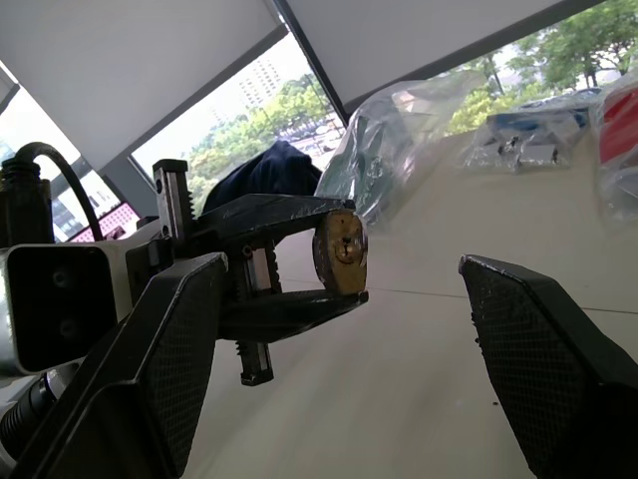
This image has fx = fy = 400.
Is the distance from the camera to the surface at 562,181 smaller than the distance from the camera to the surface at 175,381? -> no
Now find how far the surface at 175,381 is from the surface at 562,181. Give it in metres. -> About 0.423 m, straight-line.
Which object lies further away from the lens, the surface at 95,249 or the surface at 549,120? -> That's the surface at 549,120.
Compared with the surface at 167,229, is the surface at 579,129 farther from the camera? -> yes
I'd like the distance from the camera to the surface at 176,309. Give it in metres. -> It's 0.069 m away.
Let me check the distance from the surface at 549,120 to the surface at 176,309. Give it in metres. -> Around 0.466 m.
